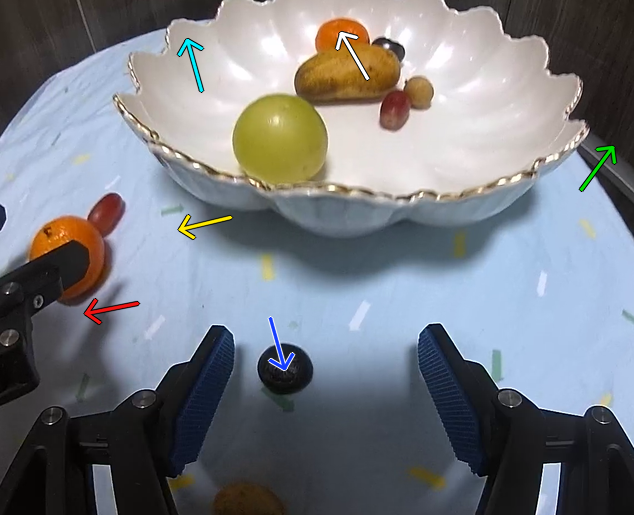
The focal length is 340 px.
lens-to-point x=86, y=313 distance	6.0 in
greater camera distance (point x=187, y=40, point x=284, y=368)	point x=187, y=40
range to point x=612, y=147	10.9 in
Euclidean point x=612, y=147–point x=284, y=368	16.8 in
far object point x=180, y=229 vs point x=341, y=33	point x=341, y=33
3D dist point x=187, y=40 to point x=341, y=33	4.8 in
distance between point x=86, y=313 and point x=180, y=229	2.8 in
